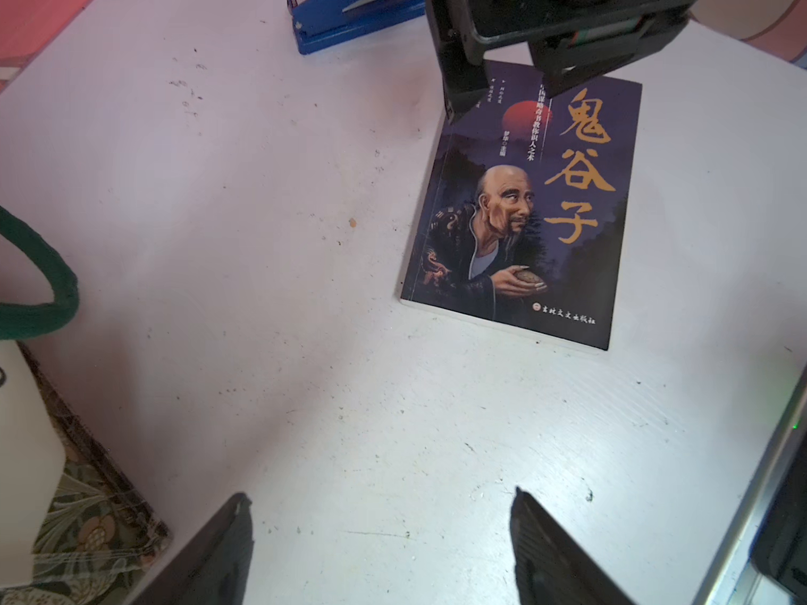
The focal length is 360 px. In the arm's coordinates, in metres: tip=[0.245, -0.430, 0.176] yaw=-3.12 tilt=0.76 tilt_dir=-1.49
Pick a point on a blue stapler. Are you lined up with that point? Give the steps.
Blue stapler: at (351, 22)
Spot straight below the gripper: (389, 462)
Offset right in the picture ≈ -0.031 m
Offset up in the picture ≈ 0.355 m
Picture right, in the arm's axes = (cos(yaw), sin(yaw)) = (cos(-3.12), sin(-3.12)) = (-1.000, -0.022)
Picture up, in the arm's axes = (-sin(yaw), cos(yaw)) = (0.022, -1.000)
Move = offset right × picture right + offset up × picture up = -0.031 × (-1.000, -0.022) + 0.355 × (0.022, -1.000) = (0.039, -0.354) m
Target = tip + move = (0.245, -0.430) + (0.039, -0.354) = (0.284, -0.784) m
Length of the move = √(0.039² + (-0.354)²) = 0.356 m
Lined up (within 0.02 m)? 0.356 ≥ 0.02, so no
